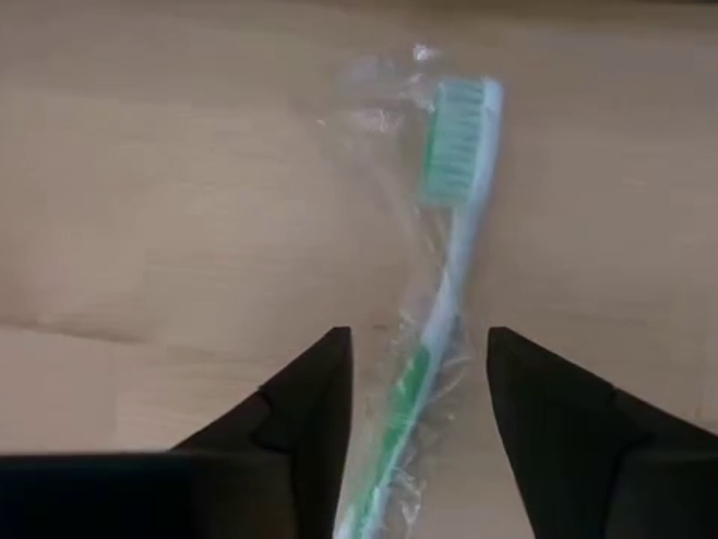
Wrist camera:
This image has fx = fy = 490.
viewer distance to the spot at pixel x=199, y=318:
14.0 cm
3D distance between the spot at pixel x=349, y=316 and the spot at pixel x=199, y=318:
4.3 cm
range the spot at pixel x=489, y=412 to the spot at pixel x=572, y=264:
4.6 cm
